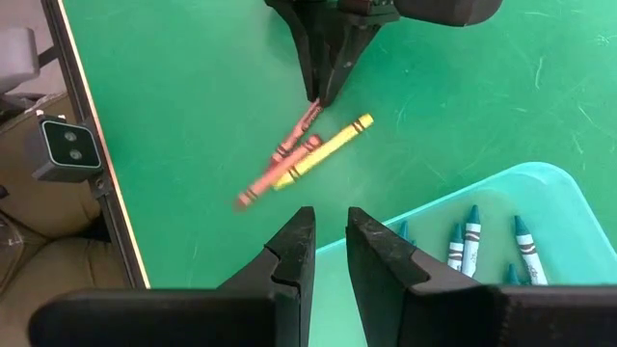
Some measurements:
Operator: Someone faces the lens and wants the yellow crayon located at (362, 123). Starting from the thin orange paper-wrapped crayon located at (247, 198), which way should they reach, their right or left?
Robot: Left
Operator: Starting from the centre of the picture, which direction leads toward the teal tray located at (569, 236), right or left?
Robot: Right
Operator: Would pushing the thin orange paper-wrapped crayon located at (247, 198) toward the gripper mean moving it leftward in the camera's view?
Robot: No
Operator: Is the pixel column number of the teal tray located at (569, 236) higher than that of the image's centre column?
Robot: Yes
